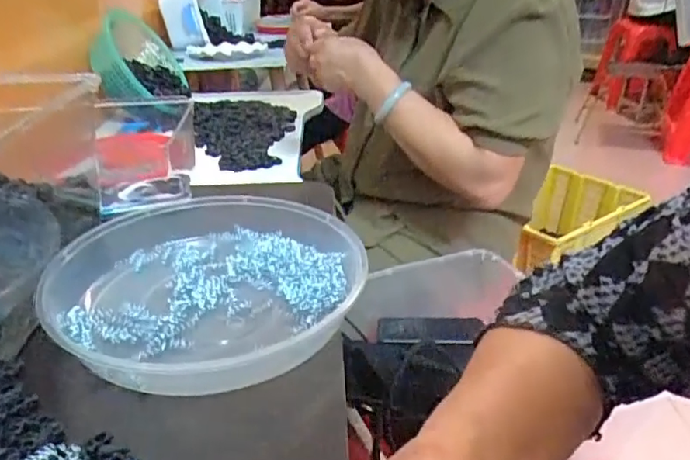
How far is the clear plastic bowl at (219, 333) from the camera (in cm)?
43.0
